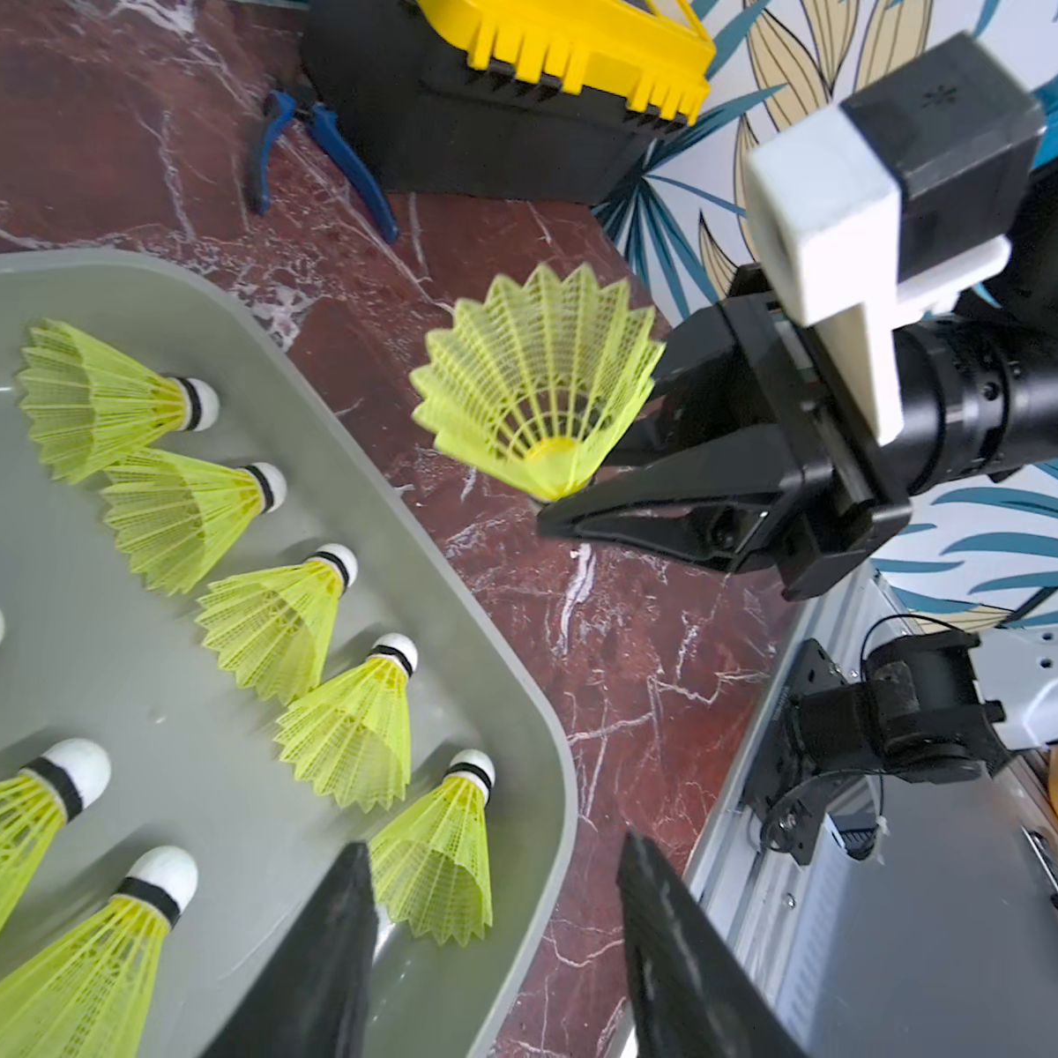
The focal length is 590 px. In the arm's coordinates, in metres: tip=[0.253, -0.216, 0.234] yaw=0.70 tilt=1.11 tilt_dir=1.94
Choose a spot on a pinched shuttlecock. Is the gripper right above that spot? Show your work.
Pinched shuttlecock: at (531, 383)
Spot straight below the gripper: (216, 890)
Offset right in the image ≈ 0.023 m
Offset up in the image ≈ 0.122 m
Image right, in the arm's axes = (cos(yaw), sin(yaw)) = (cos(0.70), sin(0.70)) = (0.765, 0.644)
Image up, in the arm's axes = (-sin(yaw), cos(yaw)) = (-0.644, 0.765)
Move = offset right · image right + offset up · image up = 0.023 · (0.765, 0.644) + 0.122 · (-0.644, 0.765) = (-0.061, 0.108) m
Target = tip + move = (0.253, -0.216) + (-0.061, 0.108) = (0.192, -0.108) m
Length of the move = √((-0.061)² + 0.108²) = 0.124 m
Lined up (within 0.02 m)? 0.124 ≥ 0.02, so no
